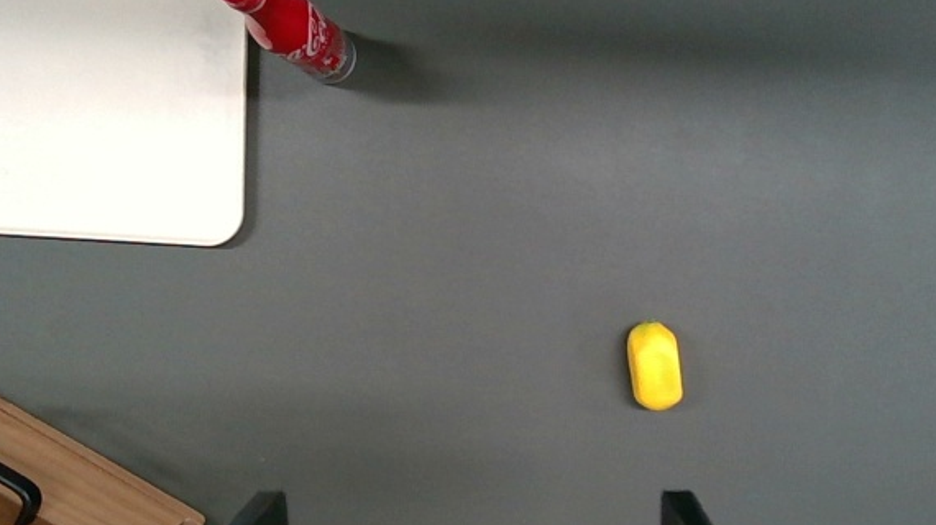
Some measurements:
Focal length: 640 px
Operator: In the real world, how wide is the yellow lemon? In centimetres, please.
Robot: 4.8 cm
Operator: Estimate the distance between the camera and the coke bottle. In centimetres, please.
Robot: 46.5 cm
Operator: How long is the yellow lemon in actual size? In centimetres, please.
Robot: 8.3 cm
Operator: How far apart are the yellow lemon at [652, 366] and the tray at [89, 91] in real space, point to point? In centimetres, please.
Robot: 59.4 cm
